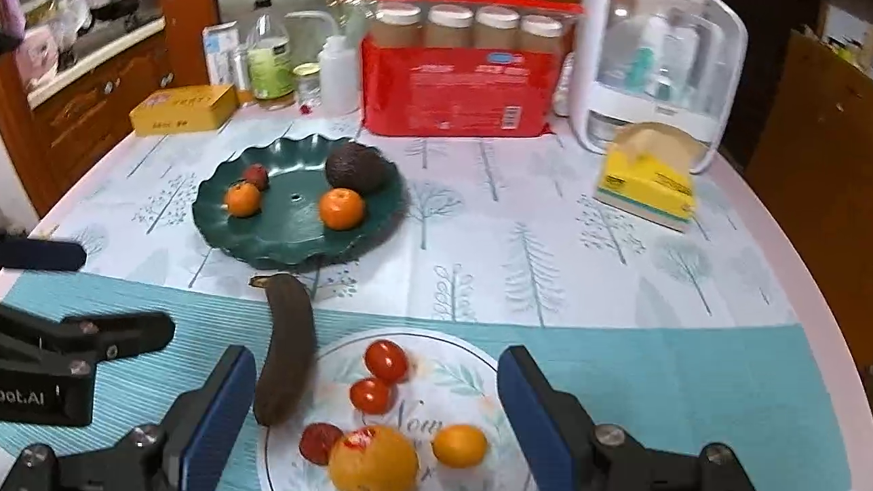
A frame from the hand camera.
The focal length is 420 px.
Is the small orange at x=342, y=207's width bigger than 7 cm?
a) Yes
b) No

b

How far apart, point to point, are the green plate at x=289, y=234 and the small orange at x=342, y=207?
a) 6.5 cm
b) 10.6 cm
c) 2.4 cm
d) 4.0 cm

a

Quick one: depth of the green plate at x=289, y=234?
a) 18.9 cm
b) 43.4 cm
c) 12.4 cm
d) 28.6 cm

b

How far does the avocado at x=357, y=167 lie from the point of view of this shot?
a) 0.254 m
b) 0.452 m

b

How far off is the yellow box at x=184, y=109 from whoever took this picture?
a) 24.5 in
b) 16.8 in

a

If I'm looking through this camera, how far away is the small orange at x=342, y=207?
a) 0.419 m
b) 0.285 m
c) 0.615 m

a

